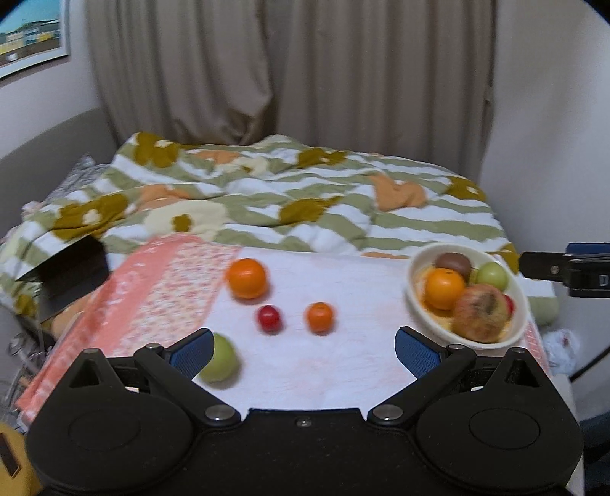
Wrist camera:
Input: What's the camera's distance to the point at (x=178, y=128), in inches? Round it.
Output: The point at (x=178, y=128) sits about 51 inches away.
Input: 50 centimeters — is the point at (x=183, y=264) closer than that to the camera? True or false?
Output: true
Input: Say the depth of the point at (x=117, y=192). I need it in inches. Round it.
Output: Depth: 36 inches.
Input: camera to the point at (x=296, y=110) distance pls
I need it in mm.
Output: Its depth is about 1288 millimeters.
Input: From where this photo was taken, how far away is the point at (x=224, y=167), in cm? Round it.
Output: About 102 centimeters.
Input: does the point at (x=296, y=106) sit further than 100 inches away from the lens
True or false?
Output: false
